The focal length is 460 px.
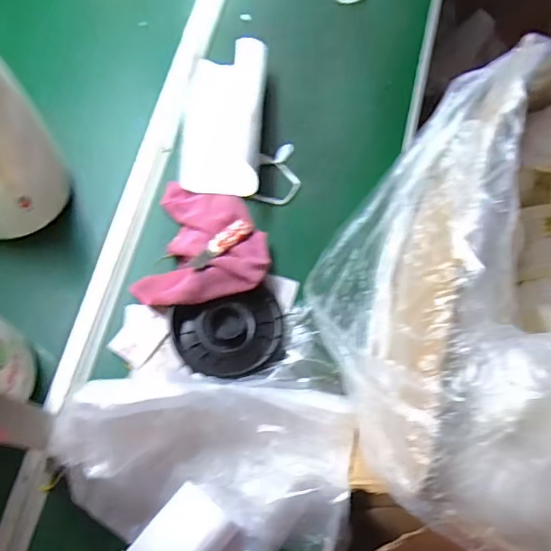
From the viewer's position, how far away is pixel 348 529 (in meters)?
0.487

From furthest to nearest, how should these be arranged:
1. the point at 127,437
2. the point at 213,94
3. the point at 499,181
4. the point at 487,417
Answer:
the point at 213,94, the point at 499,181, the point at 127,437, the point at 487,417

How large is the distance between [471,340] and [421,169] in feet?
0.948

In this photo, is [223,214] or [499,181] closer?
[499,181]

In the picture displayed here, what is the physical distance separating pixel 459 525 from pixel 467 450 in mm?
60

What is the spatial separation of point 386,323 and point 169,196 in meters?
0.337

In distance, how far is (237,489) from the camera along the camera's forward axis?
0.484 m

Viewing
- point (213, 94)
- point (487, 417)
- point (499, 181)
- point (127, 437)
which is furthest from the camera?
point (213, 94)

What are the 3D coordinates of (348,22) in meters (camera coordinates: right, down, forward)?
(0.116, -0.397, 0.870)

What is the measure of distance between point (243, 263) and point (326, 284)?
0.359ft

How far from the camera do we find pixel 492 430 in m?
0.360

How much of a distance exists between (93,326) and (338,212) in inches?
14.41

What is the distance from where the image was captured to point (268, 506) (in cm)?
47.9

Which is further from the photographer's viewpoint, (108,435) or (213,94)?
(213,94)

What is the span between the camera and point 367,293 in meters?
0.608

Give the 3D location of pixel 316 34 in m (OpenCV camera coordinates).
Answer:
(0.062, -0.370, 0.843)

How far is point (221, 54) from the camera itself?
2.719 feet

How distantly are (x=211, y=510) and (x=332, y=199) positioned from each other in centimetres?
44.8

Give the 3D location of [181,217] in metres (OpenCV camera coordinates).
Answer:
(-0.130, -0.071, 0.652)

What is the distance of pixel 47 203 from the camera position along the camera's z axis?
2.028 ft

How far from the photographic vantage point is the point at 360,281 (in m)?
0.611

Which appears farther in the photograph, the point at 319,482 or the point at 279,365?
the point at 279,365

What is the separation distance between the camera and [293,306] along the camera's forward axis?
2.008 ft
